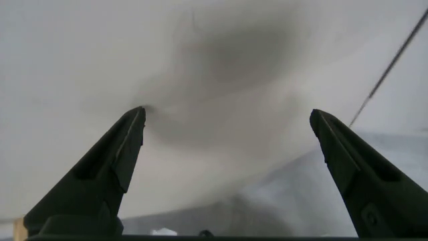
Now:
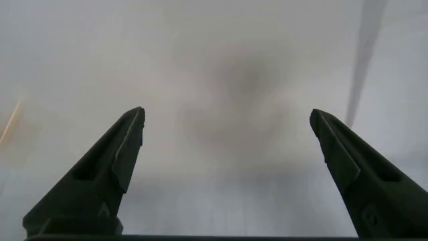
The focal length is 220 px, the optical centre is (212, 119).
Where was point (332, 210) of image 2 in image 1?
[320, 174]
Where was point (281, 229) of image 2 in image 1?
[269, 182]
